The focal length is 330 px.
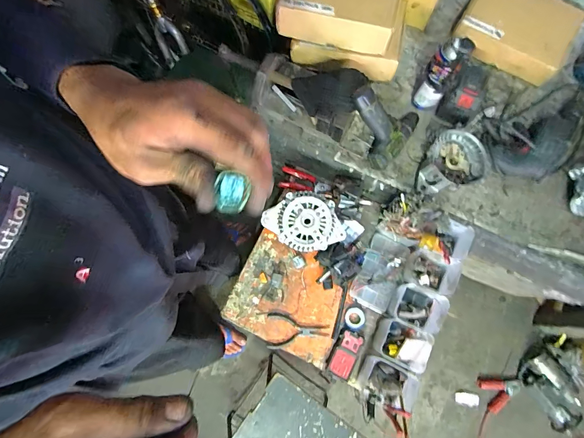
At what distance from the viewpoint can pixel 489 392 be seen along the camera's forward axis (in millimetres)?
1272

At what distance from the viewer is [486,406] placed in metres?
1.250

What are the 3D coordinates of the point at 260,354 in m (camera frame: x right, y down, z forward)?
(-0.123, 0.521, 1.282)

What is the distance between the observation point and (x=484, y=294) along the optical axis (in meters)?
1.355

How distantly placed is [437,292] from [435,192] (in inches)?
9.40

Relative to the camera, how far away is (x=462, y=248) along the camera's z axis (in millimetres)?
850

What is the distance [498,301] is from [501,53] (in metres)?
0.947

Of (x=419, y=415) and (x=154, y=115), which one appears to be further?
(x=419, y=415)

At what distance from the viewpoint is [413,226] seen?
2.578ft

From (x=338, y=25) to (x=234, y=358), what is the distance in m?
1.162

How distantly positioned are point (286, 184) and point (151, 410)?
29.24 inches

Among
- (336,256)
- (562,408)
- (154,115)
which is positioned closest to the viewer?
(154,115)

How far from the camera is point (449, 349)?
1.315 meters

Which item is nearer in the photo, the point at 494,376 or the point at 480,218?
the point at 480,218

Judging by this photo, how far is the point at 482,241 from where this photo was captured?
0.857 metres

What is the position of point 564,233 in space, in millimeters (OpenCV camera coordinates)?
(676, 36, 827)

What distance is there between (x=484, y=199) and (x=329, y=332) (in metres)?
0.513

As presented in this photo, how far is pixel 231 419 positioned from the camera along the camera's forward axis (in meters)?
1.218

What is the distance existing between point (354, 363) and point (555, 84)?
91.8 centimetres

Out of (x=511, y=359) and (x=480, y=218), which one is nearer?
(x=480, y=218)

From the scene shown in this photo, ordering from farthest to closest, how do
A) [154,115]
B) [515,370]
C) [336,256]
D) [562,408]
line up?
[515,370] → [562,408] → [336,256] → [154,115]

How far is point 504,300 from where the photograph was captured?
134.9 cm

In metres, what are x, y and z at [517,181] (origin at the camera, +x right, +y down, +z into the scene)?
(0.573, -0.095, 0.847)
